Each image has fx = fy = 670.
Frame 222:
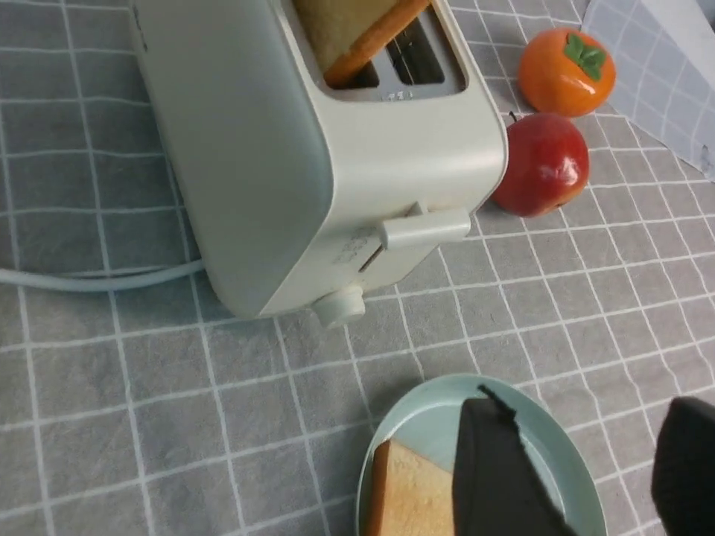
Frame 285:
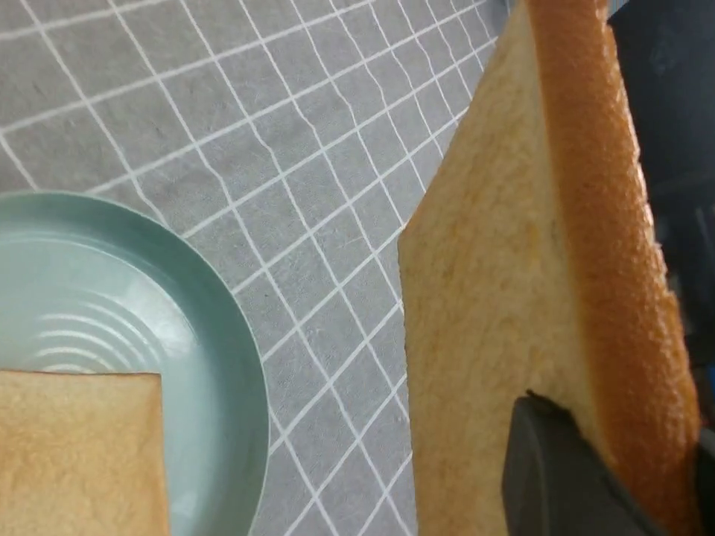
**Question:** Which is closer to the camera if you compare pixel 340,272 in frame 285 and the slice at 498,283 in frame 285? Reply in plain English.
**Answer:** The slice at 498,283 in frame 285.

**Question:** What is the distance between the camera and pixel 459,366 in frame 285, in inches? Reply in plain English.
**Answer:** Somewhere near 6.1 inches.

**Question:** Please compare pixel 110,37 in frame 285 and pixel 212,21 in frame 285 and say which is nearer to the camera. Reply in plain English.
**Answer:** Pixel 110,37 in frame 285 is closer.

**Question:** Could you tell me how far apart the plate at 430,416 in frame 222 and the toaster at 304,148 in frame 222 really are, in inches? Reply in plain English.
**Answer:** ~9.9 inches

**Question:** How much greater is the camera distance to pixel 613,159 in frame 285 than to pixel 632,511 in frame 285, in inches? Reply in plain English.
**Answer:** Pixel 613,159 in frame 285 sits 1.3 inches further back.

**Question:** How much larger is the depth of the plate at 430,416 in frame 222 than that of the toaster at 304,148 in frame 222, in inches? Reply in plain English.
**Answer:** That's about 7.6 inches.

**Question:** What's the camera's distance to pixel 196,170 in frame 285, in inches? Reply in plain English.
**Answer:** 14.6 inches from the camera.

